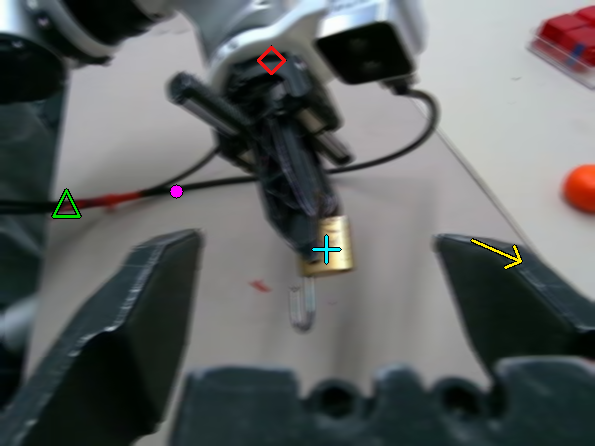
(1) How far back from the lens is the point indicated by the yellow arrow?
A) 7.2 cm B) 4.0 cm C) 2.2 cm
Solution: A
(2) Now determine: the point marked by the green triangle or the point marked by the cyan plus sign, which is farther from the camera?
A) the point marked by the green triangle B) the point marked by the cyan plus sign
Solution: A
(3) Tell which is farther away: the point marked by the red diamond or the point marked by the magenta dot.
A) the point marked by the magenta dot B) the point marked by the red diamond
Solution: A
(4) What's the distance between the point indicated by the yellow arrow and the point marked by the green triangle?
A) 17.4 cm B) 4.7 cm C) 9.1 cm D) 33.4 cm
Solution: D
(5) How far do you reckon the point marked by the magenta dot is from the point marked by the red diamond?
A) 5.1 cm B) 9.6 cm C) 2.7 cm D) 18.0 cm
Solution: D
